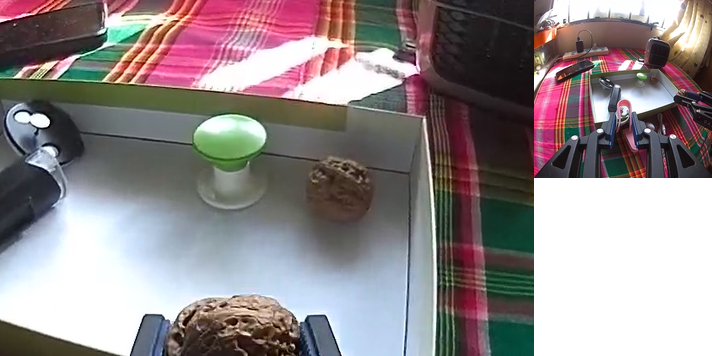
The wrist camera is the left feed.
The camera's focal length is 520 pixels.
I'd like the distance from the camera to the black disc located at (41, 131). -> about 27 cm
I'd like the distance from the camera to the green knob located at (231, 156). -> about 22 cm
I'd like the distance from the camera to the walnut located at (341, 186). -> about 22 cm
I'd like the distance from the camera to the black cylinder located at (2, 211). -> about 22 cm
